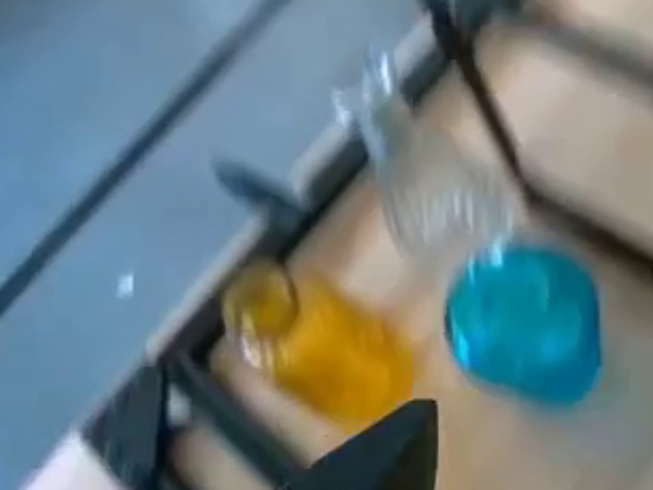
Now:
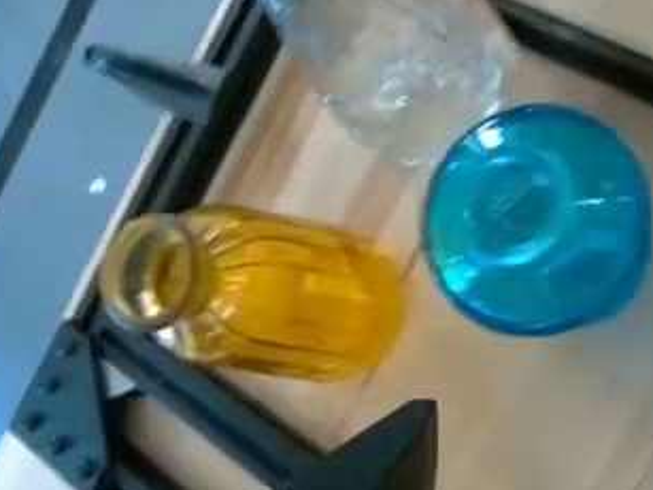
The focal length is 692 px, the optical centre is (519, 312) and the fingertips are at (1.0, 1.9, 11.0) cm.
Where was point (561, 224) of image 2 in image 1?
[539, 322]
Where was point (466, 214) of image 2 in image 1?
[478, 304]
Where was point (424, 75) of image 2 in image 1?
[460, 214]
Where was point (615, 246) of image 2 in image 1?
[572, 339]
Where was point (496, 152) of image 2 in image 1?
[503, 269]
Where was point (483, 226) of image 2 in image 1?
[488, 314]
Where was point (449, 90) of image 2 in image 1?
[476, 228]
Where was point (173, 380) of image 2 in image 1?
[223, 411]
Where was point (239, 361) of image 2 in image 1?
[299, 385]
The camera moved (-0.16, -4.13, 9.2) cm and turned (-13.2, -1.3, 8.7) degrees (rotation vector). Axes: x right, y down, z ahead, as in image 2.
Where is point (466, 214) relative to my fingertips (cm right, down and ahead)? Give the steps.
Same point in image 1: (478, 304)
Lens distortion: small
Without the rotation = (478, 304) rotated by (13.2, 1.3, -8.7) degrees = (480, 147)
Disparity in y = 147 − 214 = -67 px
Pixels from centre = 147 − 312 = -165 px
Depth = (focal length × move down − pixels from centre × move ahead) / disparity = (692 × (-4.13) − (-165) × 9.2) / (-67) = (-2857.96 − (-1518)) / (-67) = -1339.96 / (-67) = 20.0 cm
Right of the camera = (x − centre x) × depth / focal length = (466 − 519) × 20.0 / 692 = -1.5 cm
Down from the camera = (y − centre y) × depth / focal length = (214 − 312) × 20.0 / 692 = -2.8 cm
Offset = (right, down, depth) − fingertips = (-1.5, -2.8, 20.0) − (1.0, 1.9, 11.0) = (-2.5, -4.7, 9.0) cm
If I closed now, would that point be between the fingertips? no
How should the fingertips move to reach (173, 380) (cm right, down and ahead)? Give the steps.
Same point in image 1: (223, 411)
Lens distortion: small
Without the rotation = (223, 411) rotated by (13.2, 1.3, -8.7) degrees = (251, 293)
Disparity in y = 293 − 380 = -87 px
Pixels from centre = 293 − 312 = -19 px
Depth = (focal length × move down − pixels from centre × move ahead) / disparity = (692 × (-4.13) − (-19) × 9.2) / (-87) = (-2857.96 − (-174.8)) / (-87) = -2683.16 / (-87) = 30.8 cm
Right of the camera = (x − centre x) × depth / focal length = (173 − 519) × 30.8 / 692 = -15.4 cm
Down from the camera = (y − centre y) × depth / focal length = (380 − 312) × 30.8 / 692 = 3.0 cm
Offset = (right, down, depth) − fingertips = (-15.4, 3.0, 30.8) − (1.0, 1.9, 11.0) = (-16.4, 1.1, 19.8) cm
If I closed now, would that point be between the fingertips? no
